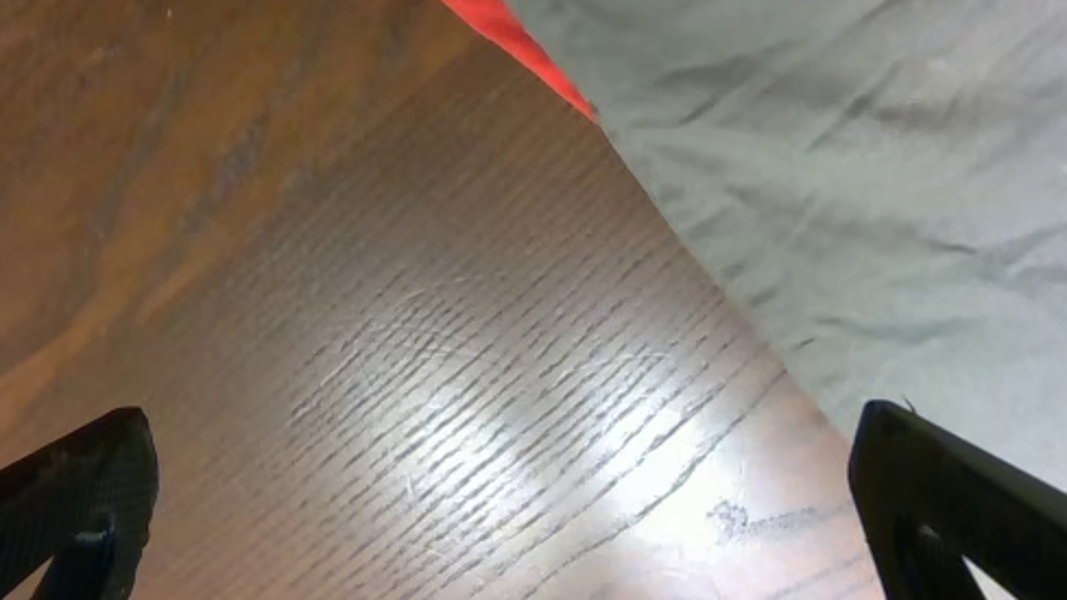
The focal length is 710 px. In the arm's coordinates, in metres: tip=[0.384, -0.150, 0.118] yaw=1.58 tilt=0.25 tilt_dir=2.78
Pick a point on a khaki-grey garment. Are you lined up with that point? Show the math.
Khaki-grey garment: pixel (860, 7)
Going straight down, the gripper lands at: (461, 238)
Offset right in the image ~ 0.109 m
Offset up in the image ~ 0.068 m
Image right, in the arm's axes = (cos(yaw), sin(yaw)) = (cos(1.58), sin(1.58)) = (-0.009, 1.000)
Image up, in the arm's axes = (-sin(yaw), cos(yaw)) = (-1.000, -0.009)
Move = offset right * image right + offset up * image up = 0.109 * (-0.009, 1.000) + 0.068 * (-1.000, -0.009) = (-0.069, 0.108) m
New position = tip + move = (0.384, -0.150) + (-0.069, 0.108) = (0.315, -0.042) m
Length of the move = sqrt((-0.069)**2 + 0.108**2) = 0.128 m
Lined up (within 0.02 m)? 0.128 >= 0.02, so no
